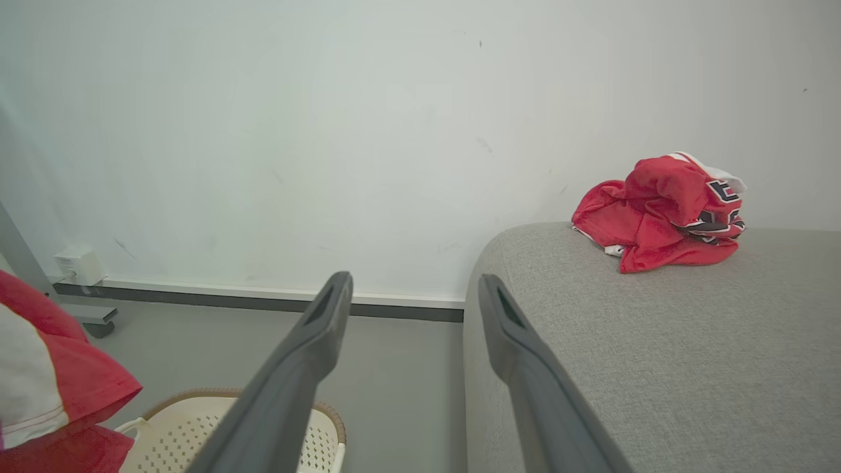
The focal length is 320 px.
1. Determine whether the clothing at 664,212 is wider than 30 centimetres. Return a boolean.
false
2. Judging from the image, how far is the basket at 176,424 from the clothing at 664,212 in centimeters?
67.6 centimetres or so.
